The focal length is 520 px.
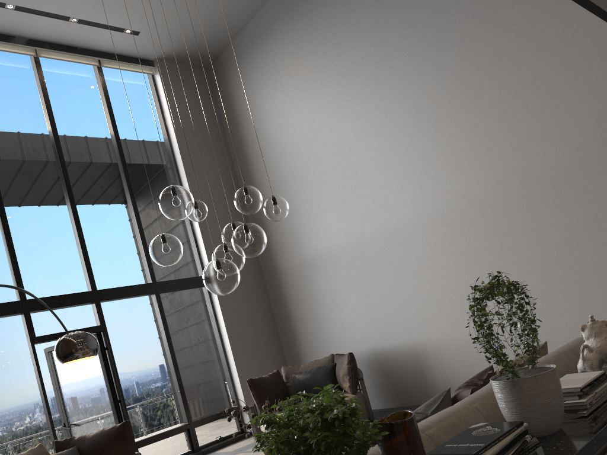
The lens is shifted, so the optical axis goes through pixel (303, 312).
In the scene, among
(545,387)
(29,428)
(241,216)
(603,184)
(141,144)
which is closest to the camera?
(545,387)

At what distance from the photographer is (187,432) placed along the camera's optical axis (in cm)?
726

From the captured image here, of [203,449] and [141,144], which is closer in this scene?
[203,449]

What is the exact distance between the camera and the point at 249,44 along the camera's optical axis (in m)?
7.80

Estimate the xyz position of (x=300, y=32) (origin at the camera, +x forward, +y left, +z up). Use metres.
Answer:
(7.02, 0.04, 3.78)

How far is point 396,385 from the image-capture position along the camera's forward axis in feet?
22.3

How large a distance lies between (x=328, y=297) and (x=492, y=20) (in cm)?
384

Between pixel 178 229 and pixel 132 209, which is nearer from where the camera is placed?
pixel 132 209

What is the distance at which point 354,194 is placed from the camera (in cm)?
680

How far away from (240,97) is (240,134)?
21.9 inches

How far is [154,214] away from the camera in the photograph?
7.72m

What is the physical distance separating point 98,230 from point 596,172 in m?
5.98

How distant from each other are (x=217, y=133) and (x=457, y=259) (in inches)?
185

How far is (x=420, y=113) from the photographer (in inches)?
232

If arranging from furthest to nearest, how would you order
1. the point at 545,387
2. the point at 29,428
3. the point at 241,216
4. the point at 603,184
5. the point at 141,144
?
the point at 241,216, the point at 141,144, the point at 29,428, the point at 603,184, the point at 545,387

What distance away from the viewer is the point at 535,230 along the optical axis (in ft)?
17.0

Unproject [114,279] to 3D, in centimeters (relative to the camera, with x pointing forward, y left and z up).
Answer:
(712, 259, 44)

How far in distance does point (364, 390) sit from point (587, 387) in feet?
14.7

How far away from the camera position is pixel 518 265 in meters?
5.37

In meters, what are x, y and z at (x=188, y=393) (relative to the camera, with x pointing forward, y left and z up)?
(7.47, 1.66, -1.18)

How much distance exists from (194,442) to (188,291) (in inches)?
87.0

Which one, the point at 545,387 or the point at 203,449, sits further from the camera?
the point at 203,449

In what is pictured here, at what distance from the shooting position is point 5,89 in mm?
6713
